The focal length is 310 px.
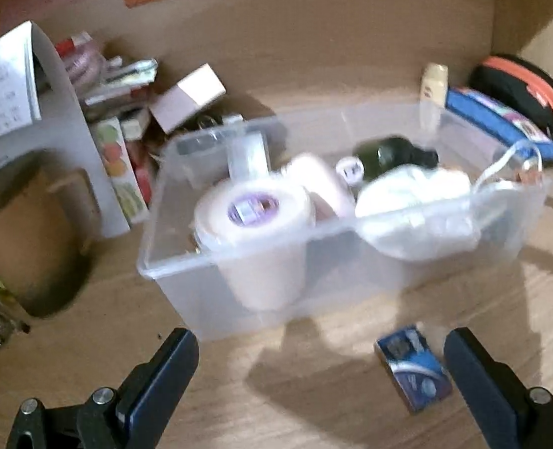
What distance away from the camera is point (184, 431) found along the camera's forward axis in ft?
0.445

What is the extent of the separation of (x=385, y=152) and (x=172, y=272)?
0.185 meters

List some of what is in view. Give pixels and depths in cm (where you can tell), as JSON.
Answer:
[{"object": "small blue packet", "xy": [415, 369], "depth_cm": 14.1}, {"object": "brown mug", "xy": [29, 231]}, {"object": "dark green bottle", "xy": [392, 154], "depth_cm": 22.9}, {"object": "cream bottle", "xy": [433, 94], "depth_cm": 35.6}, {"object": "black-and-orange case", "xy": [522, 89], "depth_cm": 27.3}, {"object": "clear plastic bin", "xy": [202, 291]}]

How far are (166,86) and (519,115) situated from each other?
0.434 m

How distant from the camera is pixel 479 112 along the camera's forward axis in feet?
1.033

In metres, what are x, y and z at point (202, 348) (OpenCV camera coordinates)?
(-0.048, 0.076, 0.177)

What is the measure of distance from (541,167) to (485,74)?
0.285 m

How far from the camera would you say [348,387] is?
14.7 cm

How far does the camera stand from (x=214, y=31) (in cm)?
29.6

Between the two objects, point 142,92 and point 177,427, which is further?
point 142,92

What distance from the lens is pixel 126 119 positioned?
239 mm

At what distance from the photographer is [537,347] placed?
134mm

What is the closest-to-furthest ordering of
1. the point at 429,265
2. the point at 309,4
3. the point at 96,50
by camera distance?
1. the point at 429,265
2. the point at 96,50
3. the point at 309,4

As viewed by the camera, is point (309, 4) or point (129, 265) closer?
point (129, 265)

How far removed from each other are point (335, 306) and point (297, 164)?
98 mm

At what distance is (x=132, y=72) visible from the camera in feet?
0.785

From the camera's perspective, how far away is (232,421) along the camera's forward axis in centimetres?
13.9

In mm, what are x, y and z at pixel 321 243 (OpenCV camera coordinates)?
(21, 9, 144)
